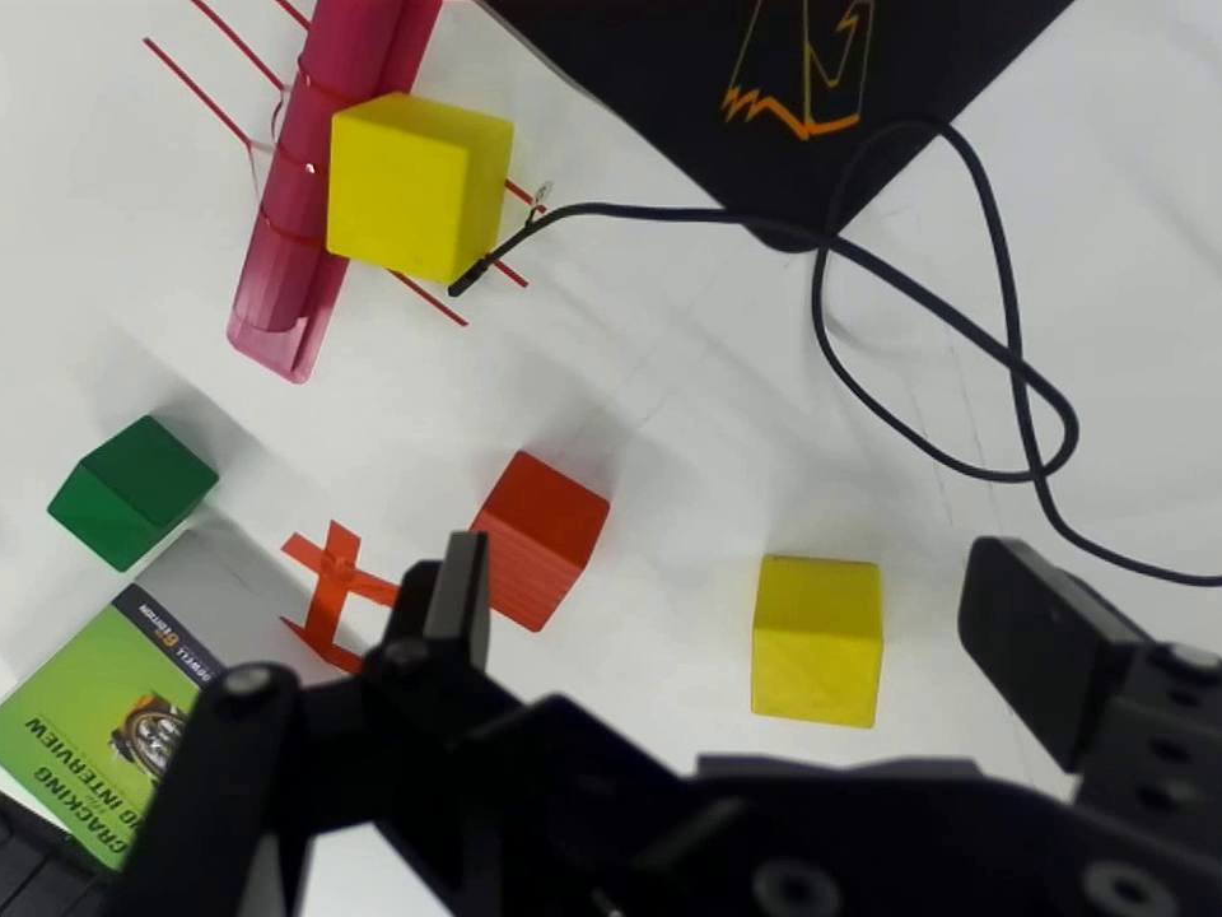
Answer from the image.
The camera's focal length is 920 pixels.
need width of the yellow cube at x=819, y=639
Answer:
About 5.1 cm.
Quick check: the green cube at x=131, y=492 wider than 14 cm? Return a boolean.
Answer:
false
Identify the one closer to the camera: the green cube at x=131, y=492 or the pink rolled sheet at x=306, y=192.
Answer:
The pink rolled sheet is closer to the camera.
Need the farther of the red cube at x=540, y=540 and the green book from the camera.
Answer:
It would be the green book.
